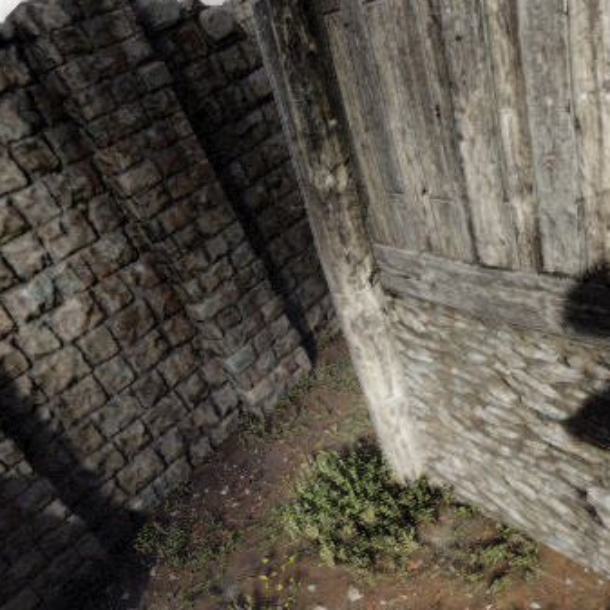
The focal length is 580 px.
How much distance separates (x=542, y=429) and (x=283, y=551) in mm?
3547

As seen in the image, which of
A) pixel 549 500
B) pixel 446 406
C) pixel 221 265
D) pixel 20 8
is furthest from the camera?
pixel 221 265

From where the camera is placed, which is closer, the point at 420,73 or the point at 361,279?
the point at 420,73

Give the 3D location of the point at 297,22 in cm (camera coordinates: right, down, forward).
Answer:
(-5, -196, 422)

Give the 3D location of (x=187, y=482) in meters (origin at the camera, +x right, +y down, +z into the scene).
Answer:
(-1.78, 2.70, 8.59)

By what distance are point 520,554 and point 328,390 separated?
4254 mm

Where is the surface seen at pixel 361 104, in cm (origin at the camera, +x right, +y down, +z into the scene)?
(40, -142, 426)

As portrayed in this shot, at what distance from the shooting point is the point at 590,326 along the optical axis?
3.35 meters

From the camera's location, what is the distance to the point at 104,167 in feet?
25.2

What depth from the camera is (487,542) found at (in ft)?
17.8

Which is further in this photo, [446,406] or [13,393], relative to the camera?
[13,393]

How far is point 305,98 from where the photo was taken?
4.42 m

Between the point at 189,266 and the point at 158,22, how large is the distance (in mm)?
3304

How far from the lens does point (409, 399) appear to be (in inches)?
224

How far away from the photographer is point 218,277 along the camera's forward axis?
28.0 ft

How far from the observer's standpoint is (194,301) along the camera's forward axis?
8.31 metres

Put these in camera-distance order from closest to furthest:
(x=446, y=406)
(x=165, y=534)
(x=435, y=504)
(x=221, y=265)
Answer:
(x=446, y=406), (x=435, y=504), (x=165, y=534), (x=221, y=265)

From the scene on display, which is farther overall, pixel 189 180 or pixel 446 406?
pixel 189 180

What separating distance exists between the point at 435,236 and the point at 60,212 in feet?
16.8

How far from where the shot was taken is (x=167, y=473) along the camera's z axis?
8.50 metres

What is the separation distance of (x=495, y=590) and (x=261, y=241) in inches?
248

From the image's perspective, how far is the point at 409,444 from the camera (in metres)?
5.88

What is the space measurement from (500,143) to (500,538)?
12.5 ft
